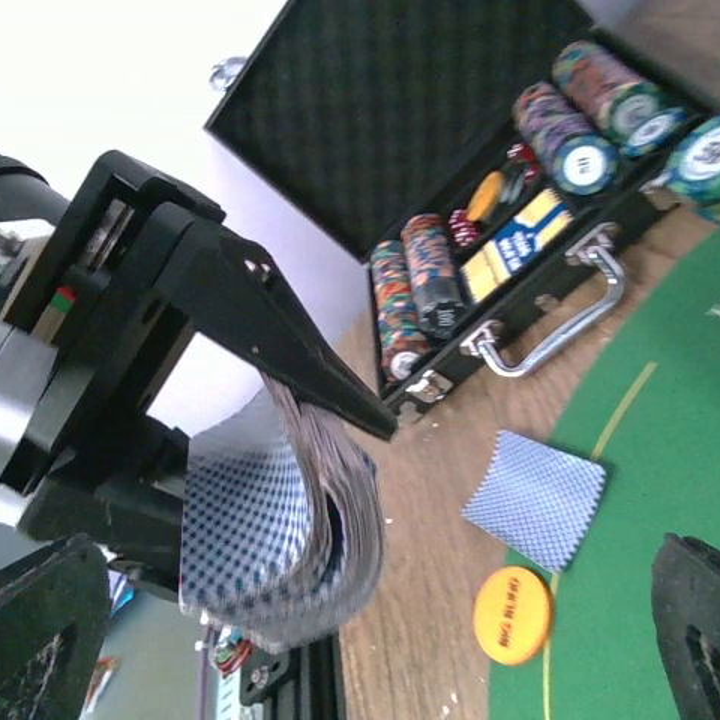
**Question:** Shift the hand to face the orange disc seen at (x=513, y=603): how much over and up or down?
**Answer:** Move 7.1 cm right and 17.6 cm down.

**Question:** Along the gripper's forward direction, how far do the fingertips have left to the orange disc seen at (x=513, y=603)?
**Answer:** It's 15.4 cm.

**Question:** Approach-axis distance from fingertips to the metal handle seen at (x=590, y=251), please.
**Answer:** The metal handle seen at (x=590, y=251): 28.7 cm.

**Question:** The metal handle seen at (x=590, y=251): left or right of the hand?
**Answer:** Should be right.

